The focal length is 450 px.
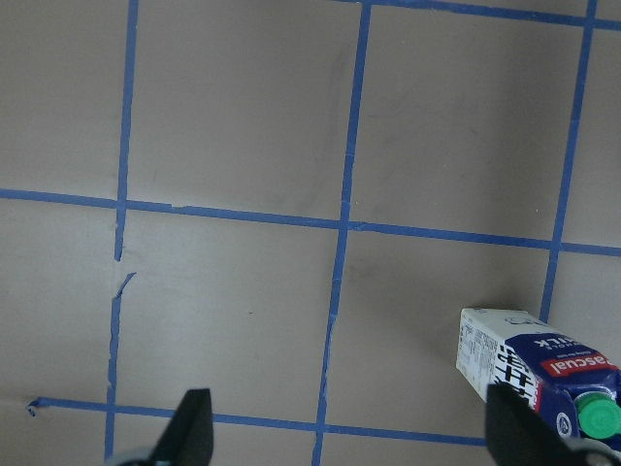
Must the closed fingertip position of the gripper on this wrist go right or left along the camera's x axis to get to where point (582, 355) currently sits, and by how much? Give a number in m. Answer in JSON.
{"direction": "right", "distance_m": 0.200}

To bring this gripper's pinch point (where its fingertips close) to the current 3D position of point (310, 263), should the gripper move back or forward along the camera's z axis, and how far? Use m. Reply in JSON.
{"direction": "forward", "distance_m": 0.341}

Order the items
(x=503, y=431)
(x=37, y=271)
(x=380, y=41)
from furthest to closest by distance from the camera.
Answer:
(x=37, y=271), (x=380, y=41), (x=503, y=431)

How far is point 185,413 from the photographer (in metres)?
0.127

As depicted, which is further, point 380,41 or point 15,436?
point 15,436

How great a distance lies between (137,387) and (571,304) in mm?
503

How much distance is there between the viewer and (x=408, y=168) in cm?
48.8

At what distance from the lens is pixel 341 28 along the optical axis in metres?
0.469

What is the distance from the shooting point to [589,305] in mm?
508

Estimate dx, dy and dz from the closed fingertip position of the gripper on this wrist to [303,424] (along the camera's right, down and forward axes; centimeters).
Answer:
(-2.3, 16.5, 36.4)

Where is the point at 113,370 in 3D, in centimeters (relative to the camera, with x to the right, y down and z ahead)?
(-22.8, 15.7, 51.6)

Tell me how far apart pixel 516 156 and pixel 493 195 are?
1.88 inches

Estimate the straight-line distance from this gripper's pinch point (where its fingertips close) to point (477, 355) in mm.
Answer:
339

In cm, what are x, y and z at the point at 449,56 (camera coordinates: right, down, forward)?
(14.4, -18.5, 47.3)

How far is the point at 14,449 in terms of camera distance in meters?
0.528

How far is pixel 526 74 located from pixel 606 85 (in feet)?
0.289

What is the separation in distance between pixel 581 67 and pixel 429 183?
0.656 feet

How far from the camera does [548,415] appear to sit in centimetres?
34.5

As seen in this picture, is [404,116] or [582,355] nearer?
[582,355]

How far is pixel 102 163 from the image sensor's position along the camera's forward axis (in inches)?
19.17

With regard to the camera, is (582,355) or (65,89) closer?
(582,355)

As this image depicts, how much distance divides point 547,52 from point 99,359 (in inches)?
23.42

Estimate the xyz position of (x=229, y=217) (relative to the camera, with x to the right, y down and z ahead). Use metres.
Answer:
(-0.091, -0.017, 0.494)

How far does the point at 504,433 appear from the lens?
13.2 centimetres

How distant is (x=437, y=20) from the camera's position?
468 mm

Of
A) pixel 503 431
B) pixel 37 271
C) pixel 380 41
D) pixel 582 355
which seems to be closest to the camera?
pixel 503 431

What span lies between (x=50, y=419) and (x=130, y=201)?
0.905 feet
